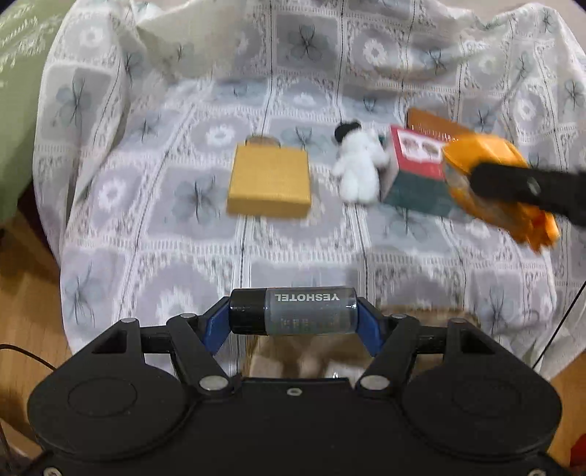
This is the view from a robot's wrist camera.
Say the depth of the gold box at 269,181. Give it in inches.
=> Along the camera's viewing axis, the gold box at 269,181 is 11.2 in out.
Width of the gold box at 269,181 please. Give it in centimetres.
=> The true width of the gold box at 269,181 is 8.5 cm.
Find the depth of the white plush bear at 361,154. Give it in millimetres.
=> The distance from the camera to the white plush bear at 361,154 is 327 mm.
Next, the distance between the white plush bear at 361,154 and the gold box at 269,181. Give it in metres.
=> distance from the white plush bear at 361,154 to the gold box at 269,181 is roughly 0.126 m
